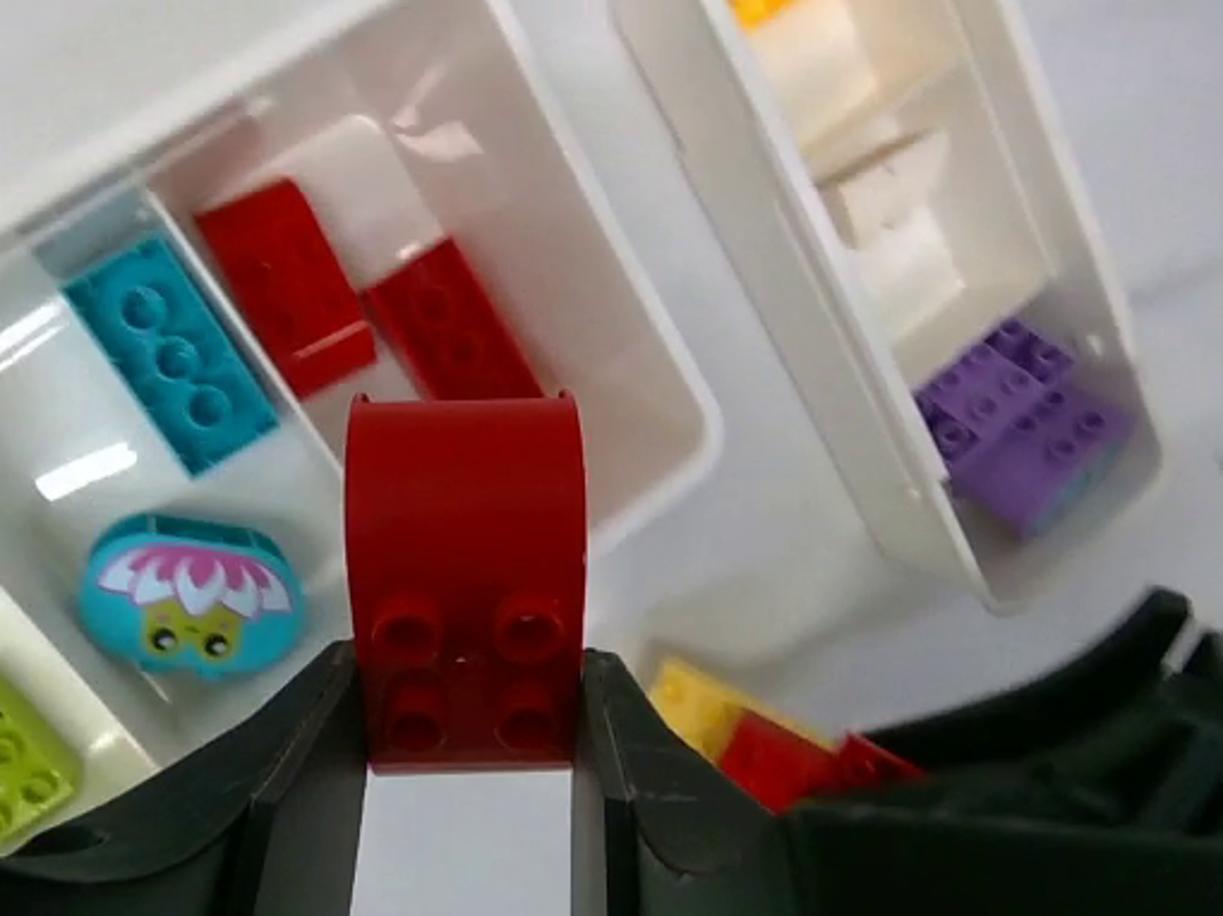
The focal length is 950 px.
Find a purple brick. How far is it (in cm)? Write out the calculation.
Pixel: (1070, 437)
Opposite edges: (991, 511), (1107, 404)
Apparent size = √((1107 − 991)² + (511 − 404)²) = 158 px
Real size ≈ 5.7 cm
Distance = focal length × real size / apparent size = 950 × 5.7 / 158 = 34.3 cm
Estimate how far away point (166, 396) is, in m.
0.27
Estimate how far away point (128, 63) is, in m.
0.27
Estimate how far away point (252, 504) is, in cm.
30.5
